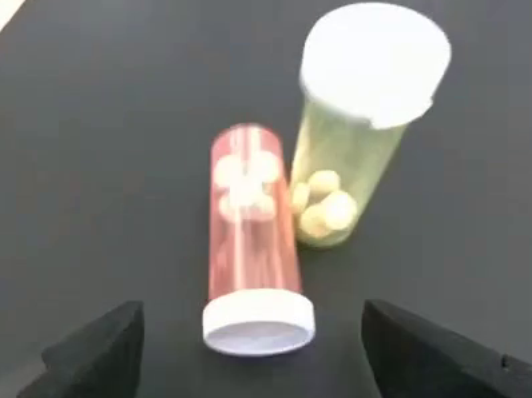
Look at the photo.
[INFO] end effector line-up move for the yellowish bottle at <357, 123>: 1.8 cm to the right / 4.8 cm up
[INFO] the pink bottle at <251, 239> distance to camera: 10.8 cm
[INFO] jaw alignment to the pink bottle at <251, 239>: 0.0 cm to the left / 1.8 cm up
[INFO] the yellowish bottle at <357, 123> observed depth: 8.5 cm
